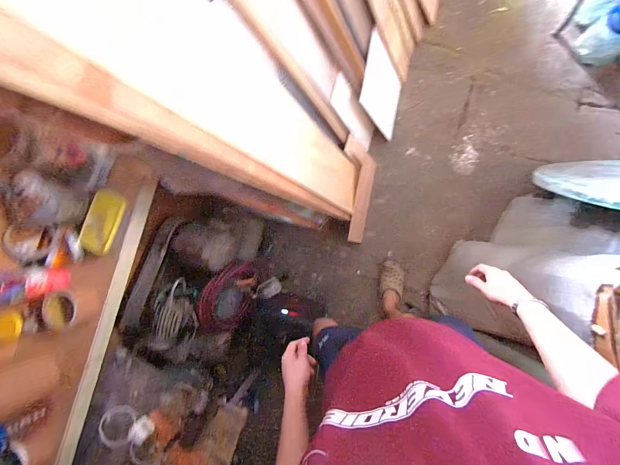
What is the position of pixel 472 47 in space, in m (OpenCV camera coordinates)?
(0.789, -0.897, 1.409)

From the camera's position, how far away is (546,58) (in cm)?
131.7

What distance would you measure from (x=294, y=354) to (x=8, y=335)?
2.207 feet

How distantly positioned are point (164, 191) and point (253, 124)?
0.448 m

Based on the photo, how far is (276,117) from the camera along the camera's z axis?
2.670 ft

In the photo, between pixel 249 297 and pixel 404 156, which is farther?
pixel 404 156

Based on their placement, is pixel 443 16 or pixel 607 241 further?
pixel 443 16

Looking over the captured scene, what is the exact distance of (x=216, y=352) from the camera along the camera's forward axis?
1190 mm

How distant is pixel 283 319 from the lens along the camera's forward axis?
131.6cm

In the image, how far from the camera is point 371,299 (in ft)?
4.541

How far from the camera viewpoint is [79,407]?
0.752 m

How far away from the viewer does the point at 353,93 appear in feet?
3.694

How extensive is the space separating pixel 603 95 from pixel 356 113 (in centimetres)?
116.5

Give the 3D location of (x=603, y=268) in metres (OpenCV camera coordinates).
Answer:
(0.748, 0.092, 0.741)

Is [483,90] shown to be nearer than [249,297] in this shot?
No

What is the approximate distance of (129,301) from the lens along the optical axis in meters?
1.016

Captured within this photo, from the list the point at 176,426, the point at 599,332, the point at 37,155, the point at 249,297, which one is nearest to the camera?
the point at 37,155

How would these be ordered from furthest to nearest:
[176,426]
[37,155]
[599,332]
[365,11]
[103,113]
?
[365,11] → [176,426] → [599,332] → [37,155] → [103,113]

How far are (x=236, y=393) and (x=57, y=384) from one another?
25.08 inches

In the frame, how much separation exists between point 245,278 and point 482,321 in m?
1.027

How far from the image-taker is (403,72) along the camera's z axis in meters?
1.395

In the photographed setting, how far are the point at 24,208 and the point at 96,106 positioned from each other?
0.455m

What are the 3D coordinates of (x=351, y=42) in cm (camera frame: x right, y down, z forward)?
(14.4, -66.3, 101.4)
